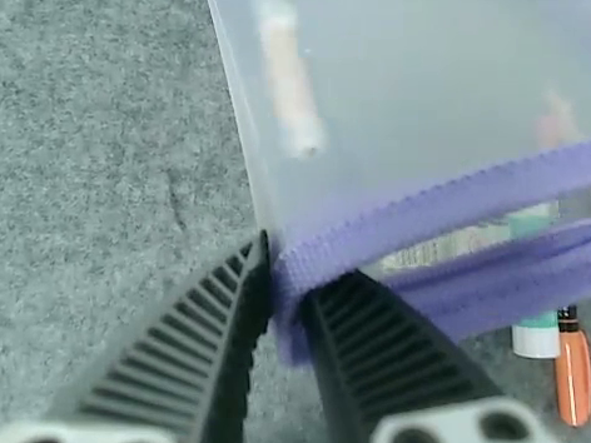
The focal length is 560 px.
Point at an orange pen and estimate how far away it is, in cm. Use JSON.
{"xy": [572, 364], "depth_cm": 25.3}
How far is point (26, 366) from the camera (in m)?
0.240
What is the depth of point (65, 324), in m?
0.243
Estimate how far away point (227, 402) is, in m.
0.087
